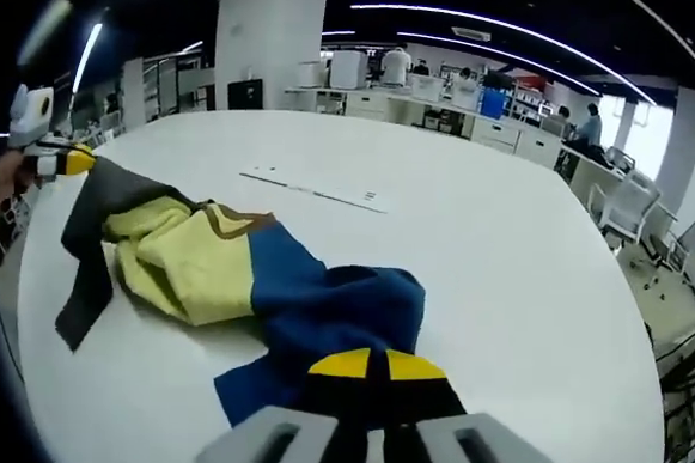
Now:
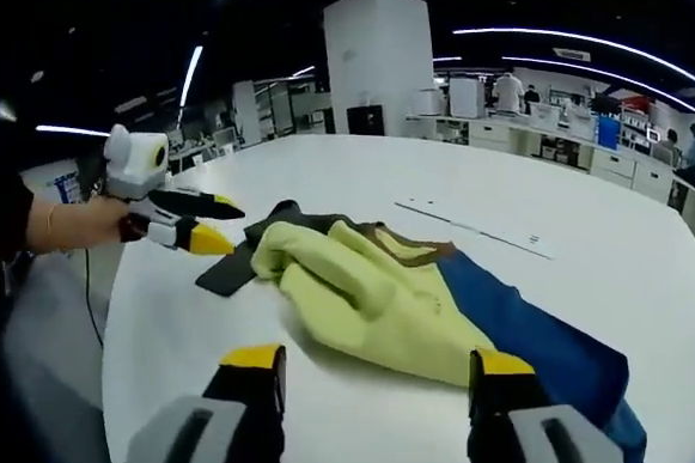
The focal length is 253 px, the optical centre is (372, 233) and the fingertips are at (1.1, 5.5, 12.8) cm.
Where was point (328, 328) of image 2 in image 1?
[142, 285]
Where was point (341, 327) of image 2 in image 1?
[151, 286]
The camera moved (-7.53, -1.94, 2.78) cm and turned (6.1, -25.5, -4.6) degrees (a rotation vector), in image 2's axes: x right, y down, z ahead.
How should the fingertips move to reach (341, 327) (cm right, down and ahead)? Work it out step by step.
Match in image 1: (151, 286)
Lens distortion: too large to triangulate
Depth ≈ 19.0 cm
Right of the camera ≈ -2.4 cm
Down from the camera ≈ 7.5 cm
Offset = (right, down, depth) - fingertips = (-2.4, 7.5, 19.0) - (1.1, 5.5, 12.8) = (-3.5, 2.0, 6.2) cm
Between the fingers? no
